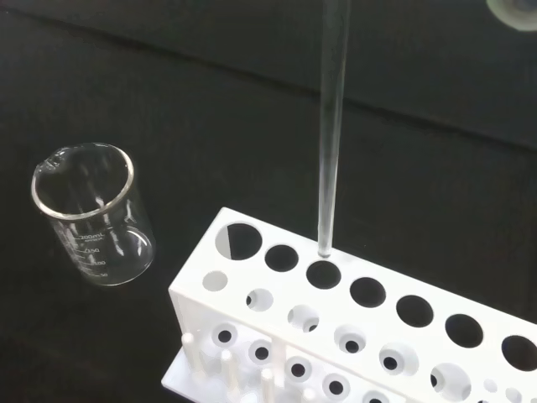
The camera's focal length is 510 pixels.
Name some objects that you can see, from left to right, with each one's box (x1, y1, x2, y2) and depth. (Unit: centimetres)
- glass beaker: [31, 144, 154, 285], 40.8 cm
- white test tube rack: [162, 208, 537, 403], 30.4 cm

